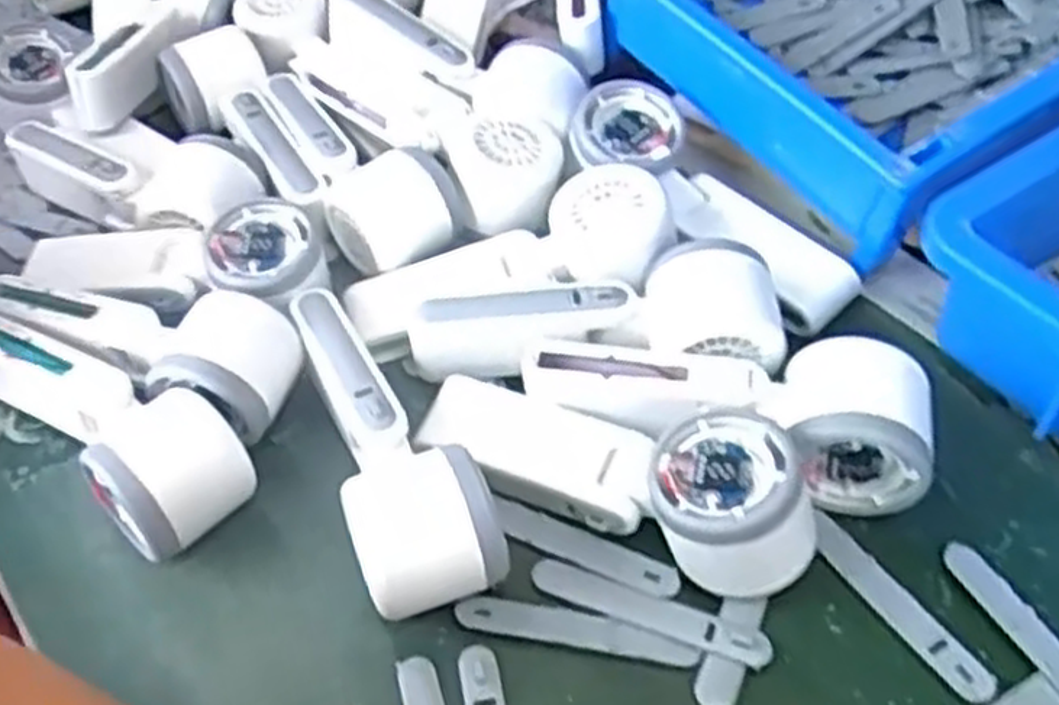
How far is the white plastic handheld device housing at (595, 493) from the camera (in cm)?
43.0
